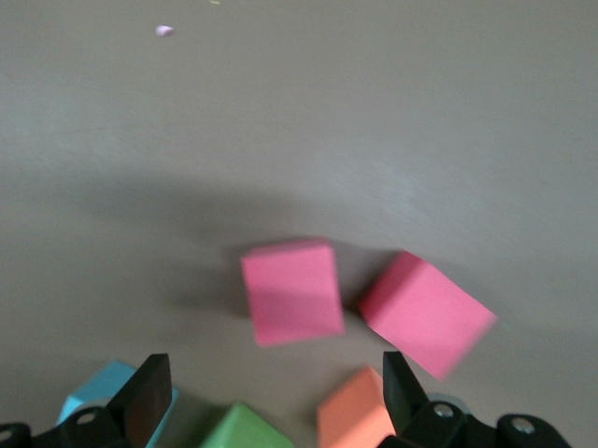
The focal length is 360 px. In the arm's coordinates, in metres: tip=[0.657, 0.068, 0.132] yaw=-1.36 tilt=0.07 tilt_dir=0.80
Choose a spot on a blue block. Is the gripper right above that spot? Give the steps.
Blue block: at (96, 392)
Spot straight below the gripper: (288, 308)
Gap right in the image ≈ -0.144 m
Gap up in the image ≈ -0.068 m
Image right, in the arm's axes = (cos(yaw), sin(yaw)) = (cos(-1.36), sin(-1.36)) = (0.209, -0.978)
Image up, in the arm's axes = (-sin(yaw), cos(yaw)) = (0.978, 0.209)
Move = gap right × image right + gap up × image up = -0.144 × (0.209, -0.978) + (-0.068) × (0.978, 0.209) = (-0.097, 0.127) m
New position = tip + move = (0.657, 0.068) + (-0.097, 0.127) = (0.560, 0.195) m
Distance to move = √((-0.097)² + 0.127²) = 0.160 m
Lined up (within 0.02 m)? 0.160 ≥ 0.02, so no
